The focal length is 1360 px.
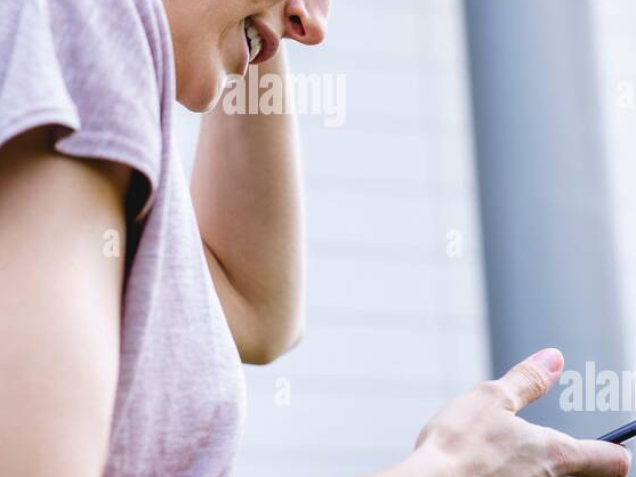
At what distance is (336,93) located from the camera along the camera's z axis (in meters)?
3.42

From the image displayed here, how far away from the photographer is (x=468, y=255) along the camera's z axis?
11.2 feet

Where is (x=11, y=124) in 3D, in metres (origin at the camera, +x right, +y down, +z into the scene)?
(-0.12, -0.04, 0.52)

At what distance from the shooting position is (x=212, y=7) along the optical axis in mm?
785

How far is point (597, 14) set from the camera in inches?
146

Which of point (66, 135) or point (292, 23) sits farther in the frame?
point (292, 23)

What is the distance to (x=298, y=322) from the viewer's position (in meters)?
1.03

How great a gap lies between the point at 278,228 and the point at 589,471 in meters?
0.34

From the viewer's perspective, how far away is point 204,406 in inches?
25.2

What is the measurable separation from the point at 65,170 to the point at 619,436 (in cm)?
41

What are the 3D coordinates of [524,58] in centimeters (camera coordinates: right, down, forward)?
(41, -36, 270)

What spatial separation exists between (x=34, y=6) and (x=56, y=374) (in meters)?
0.16

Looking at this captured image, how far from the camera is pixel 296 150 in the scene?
1030mm

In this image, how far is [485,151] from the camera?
8.95 feet

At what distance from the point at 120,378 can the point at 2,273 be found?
11 centimetres

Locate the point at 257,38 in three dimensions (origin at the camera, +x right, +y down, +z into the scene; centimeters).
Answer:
(-4, -13, 85)

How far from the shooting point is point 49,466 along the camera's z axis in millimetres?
504

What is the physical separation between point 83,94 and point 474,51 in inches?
90.2

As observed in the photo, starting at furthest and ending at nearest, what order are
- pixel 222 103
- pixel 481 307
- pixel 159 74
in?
1. pixel 481 307
2. pixel 222 103
3. pixel 159 74

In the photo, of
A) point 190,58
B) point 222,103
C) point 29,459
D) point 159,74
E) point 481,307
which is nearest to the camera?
point 29,459

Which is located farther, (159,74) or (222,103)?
(222,103)

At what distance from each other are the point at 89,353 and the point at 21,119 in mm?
95

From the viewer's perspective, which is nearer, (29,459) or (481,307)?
(29,459)
